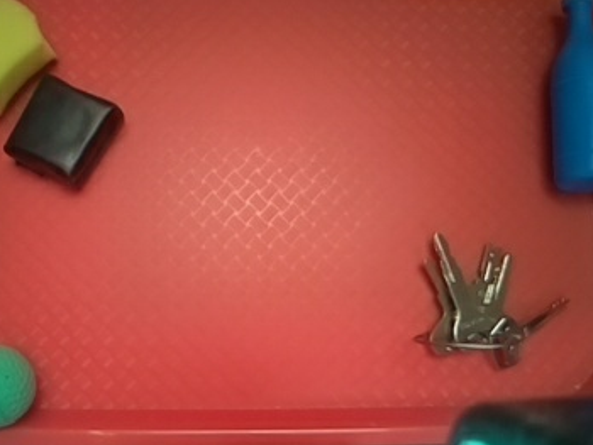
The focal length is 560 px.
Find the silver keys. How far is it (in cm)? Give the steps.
Location: (476, 305)
Opposite edges: (482, 351), (503, 250)
Size in the image = sqrt((503 - 482)**2 + (351 - 250)**2) = 103 px
Real size ~ 5.6 cm
Distance = focal length * real size / size in the image = 560 * 5.6 / 103 = 30.4 cm
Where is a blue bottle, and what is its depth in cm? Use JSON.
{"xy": [587, 95], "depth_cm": 27.8}
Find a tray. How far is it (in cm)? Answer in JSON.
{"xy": [241, 181], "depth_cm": 29.8}
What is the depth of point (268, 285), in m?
0.29
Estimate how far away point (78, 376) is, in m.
0.29
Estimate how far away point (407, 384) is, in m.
0.29
